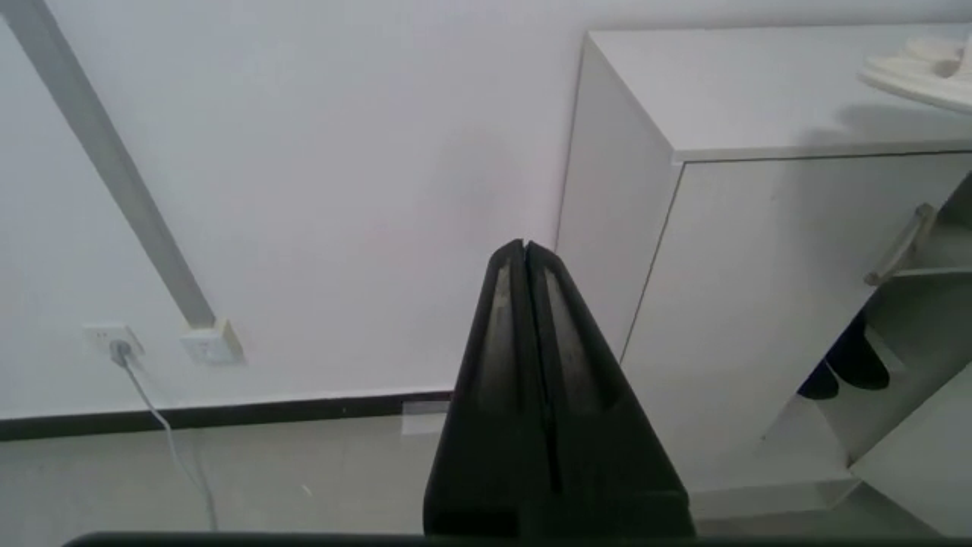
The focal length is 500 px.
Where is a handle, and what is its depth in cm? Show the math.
Pixel: (916, 234)
Edges: (875, 286), (933, 208)
Size in the image = √((933 − 875)² + (286 − 208)²) = 97 px
Physical size ≈ 9.0 cm
Depth = focal length × physical size ÷ size in the image = 500 × 9.0 ÷ 97 = 46.4 cm
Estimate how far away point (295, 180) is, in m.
0.674
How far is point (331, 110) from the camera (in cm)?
61.2
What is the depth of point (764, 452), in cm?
90.7
